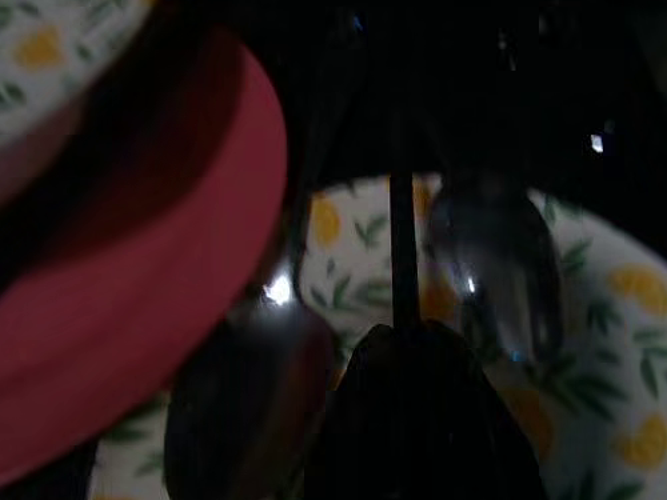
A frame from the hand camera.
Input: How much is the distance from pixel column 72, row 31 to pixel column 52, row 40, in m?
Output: Around 0.006 meters
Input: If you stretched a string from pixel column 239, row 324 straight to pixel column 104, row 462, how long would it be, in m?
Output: Around 0.048 meters
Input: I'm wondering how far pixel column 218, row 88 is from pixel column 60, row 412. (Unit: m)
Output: Around 0.123 meters
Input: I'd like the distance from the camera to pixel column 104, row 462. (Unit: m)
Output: Around 0.144 meters
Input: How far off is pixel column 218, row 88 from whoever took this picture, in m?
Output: Around 0.206 meters
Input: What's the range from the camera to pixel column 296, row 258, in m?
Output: Around 0.176 meters
